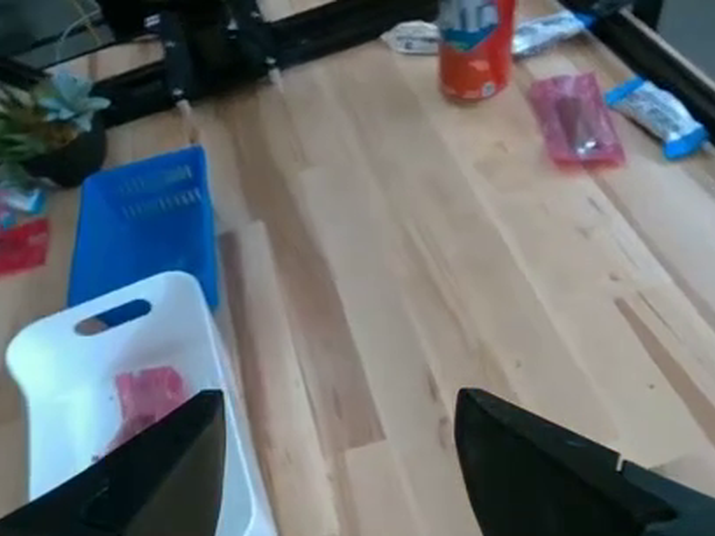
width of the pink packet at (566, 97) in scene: 5.6 centimetres.
